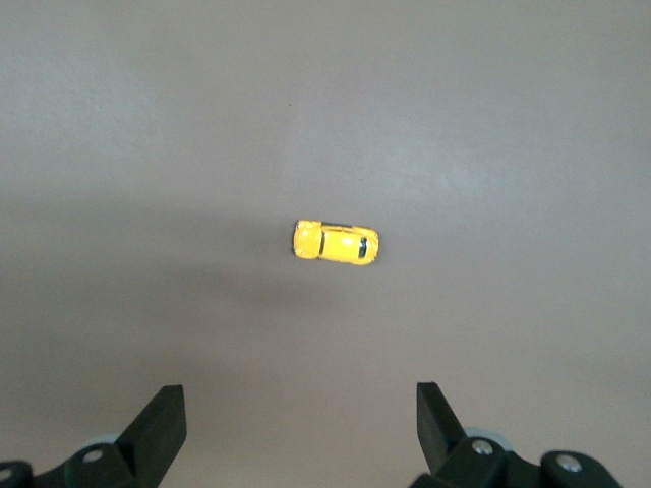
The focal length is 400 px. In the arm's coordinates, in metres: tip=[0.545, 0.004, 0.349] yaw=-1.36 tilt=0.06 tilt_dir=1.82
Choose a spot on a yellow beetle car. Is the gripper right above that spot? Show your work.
Yellow beetle car: pixel (340, 243)
Where the gripper would land: (334, 259)
Offset right in the picture: about 0.009 m
Offset up in the picture: about 0.026 m
Picture right, in the arm's axes = (cos(yaw), sin(yaw)) = (cos(-1.36), sin(-1.36)) = (0.209, -0.978)
Picture up, in the arm's axes = (-sin(yaw), cos(yaw)) = (0.978, 0.209)
Move = offset right * picture right + offset up * picture up = 0.009 * (0.209, -0.978) + 0.026 * (0.978, 0.209) = (0.027, -0.003) m
Target = tip + move = (0.545, 0.004) + (0.027, -0.003) = (0.572, 0.001) m
Distance to move = sqrt(0.027^2 + (-0.003)^2) = 0.027 m
Lined up (within 0.02 m)? 0.027 >= 0.02, so no
